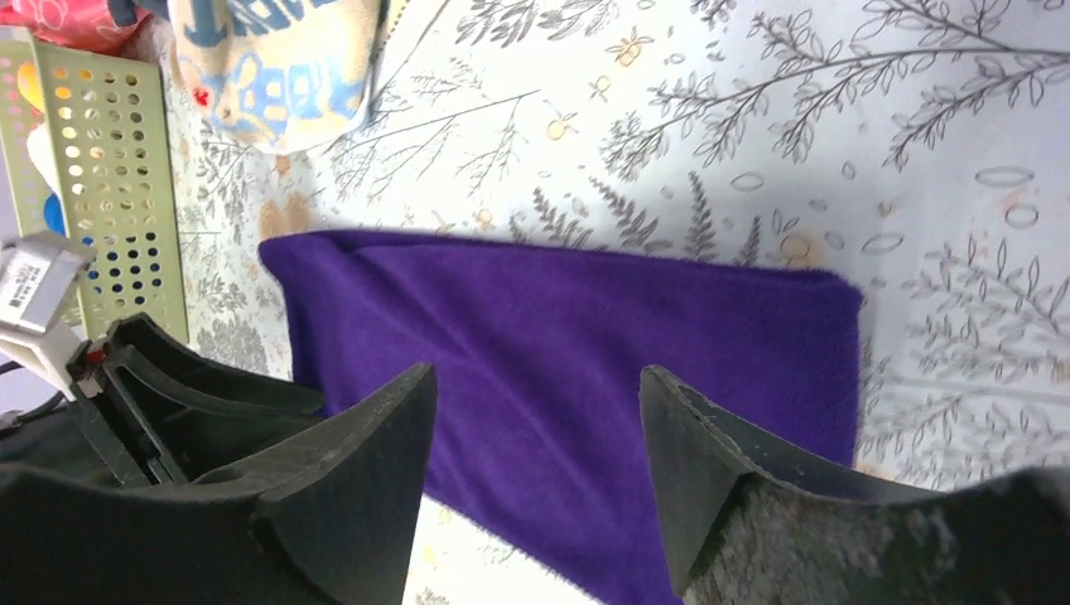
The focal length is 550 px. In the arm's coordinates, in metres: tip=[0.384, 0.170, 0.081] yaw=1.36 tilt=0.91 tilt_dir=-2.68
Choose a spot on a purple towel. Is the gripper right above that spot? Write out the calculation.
Purple towel: at (540, 324)
Going straight down, the gripper lands at: (666, 319)
Offset right in the picture ≈ -0.059 m
Offset up in the picture ≈ -0.011 m
Picture right, in the arm's axes = (cos(yaw), sin(yaw)) = (cos(1.36), sin(1.36)) = (0.209, 0.978)
Picture up, in the arm's axes = (-sin(yaw), cos(yaw)) = (-0.978, 0.209)
Move = offset right × picture right + offset up × picture up = -0.059 × (0.209, 0.978) + (-0.011) × (-0.978, 0.209) = (-0.002, -0.060) m
Target = tip + move = (0.384, 0.170) + (-0.002, -0.060) = (0.382, 0.110) m
Distance to move = √((-0.002)² + (-0.060)²) = 0.060 m
Lined up (within 0.02 m)? 0.060 ≥ 0.02, so no
